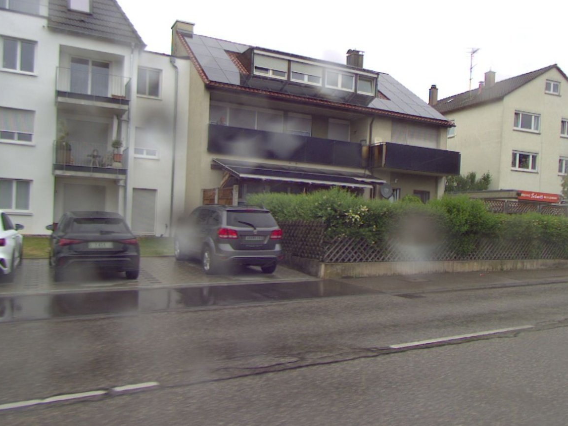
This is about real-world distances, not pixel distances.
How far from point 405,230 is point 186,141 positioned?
44.9ft

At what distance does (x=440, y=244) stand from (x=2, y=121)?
17702 millimetres

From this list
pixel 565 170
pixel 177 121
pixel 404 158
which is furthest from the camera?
pixel 565 170

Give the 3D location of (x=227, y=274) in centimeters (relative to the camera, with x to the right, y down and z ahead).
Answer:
(-134, 140, 1136)

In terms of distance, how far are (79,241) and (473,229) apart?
1133 cm

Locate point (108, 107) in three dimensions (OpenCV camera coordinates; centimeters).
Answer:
(-766, -439, 2102)

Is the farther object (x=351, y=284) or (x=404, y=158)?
(x=404, y=158)

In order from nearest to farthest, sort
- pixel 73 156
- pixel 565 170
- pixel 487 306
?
pixel 487 306
pixel 73 156
pixel 565 170

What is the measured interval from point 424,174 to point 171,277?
20563 millimetres

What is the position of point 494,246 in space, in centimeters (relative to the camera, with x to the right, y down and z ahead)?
(673, 103, 1582)

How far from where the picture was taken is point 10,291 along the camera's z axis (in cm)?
906

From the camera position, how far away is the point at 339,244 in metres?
12.6

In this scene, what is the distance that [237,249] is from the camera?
11.5 meters

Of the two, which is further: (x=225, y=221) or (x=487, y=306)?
(x=225, y=221)

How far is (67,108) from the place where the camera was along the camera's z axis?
2158 centimetres

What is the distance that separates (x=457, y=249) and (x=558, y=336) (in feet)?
27.3

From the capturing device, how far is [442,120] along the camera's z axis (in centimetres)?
2784

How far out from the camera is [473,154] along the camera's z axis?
36.0 m

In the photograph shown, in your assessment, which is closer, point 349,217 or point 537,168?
point 349,217

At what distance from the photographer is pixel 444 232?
14473 millimetres

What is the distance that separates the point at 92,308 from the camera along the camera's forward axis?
31.9 feet

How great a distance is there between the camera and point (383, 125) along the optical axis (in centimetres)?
2648

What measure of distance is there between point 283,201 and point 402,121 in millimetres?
14379
